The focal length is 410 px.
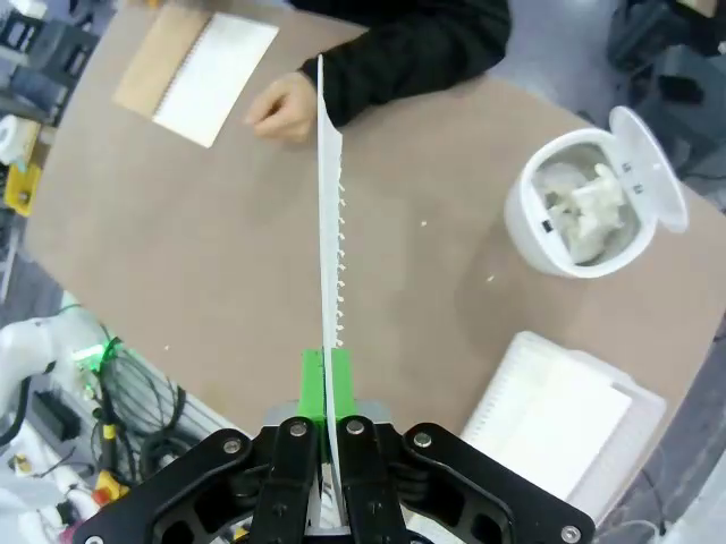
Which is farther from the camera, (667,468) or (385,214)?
(667,468)

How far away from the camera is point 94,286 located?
62.4 cm

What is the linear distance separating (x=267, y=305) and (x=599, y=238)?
1.372 feet

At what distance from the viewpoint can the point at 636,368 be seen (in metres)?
0.443

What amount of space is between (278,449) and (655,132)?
4.241 ft

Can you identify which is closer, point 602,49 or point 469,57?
point 469,57

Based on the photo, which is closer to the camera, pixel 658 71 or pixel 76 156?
pixel 76 156

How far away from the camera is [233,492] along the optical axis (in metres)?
0.092

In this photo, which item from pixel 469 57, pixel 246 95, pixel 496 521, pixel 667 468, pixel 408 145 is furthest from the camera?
pixel 667 468

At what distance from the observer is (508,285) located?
47.9cm

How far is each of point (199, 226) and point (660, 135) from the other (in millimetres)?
1208

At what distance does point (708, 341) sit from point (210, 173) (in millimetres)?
749

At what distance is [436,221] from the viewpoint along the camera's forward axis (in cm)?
49.6

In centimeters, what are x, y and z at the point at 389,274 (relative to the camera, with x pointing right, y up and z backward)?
(3.2, 0.9, -51.1)

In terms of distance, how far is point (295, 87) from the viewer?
1.319 ft

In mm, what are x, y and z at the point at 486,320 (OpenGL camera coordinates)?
(149, -47, -487)

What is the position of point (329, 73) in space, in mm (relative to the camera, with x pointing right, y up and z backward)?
(-40, 245, -441)

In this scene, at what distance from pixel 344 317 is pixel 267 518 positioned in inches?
17.84

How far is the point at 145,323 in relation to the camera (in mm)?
598

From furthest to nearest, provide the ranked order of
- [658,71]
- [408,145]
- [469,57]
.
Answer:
[658,71] > [408,145] > [469,57]

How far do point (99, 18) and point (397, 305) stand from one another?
247.5cm

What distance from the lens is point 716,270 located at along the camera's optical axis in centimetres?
41.3

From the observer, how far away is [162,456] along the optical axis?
2.492ft
